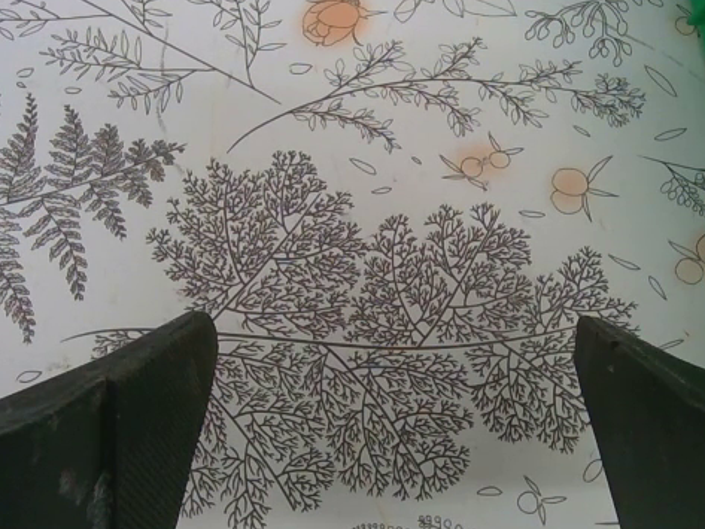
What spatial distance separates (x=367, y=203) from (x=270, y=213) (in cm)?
2.9

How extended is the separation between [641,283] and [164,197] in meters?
0.14

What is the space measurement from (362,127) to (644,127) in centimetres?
8.9

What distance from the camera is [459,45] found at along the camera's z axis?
0.610 feet

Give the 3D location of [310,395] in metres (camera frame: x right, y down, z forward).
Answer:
(-0.011, 0.037, 0.165)

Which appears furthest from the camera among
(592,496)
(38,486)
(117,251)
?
(117,251)

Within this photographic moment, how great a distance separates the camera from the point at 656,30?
184 millimetres

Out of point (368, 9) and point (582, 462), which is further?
point (368, 9)

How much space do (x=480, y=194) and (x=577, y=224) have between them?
31 mm

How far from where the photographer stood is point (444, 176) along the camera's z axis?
0.18 m

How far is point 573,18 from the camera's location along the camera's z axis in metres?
0.19

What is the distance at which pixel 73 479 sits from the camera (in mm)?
83

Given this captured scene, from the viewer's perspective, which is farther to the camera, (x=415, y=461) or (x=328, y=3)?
(x=328, y=3)

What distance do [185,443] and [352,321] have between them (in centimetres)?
5.9

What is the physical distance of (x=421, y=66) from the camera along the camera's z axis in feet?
0.61

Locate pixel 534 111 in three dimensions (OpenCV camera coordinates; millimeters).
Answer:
(58, -49, 180)

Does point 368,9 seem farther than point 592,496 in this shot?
Yes

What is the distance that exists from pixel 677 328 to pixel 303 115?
0.13 metres

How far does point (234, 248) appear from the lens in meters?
0.17

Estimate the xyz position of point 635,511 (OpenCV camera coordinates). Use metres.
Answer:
(0.056, 0.049, 0.112)

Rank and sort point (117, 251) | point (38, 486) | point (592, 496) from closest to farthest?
point (38, 486) < point (592, 496) < point (117, 251)

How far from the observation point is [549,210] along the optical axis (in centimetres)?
17.3

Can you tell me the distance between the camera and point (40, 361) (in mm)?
171
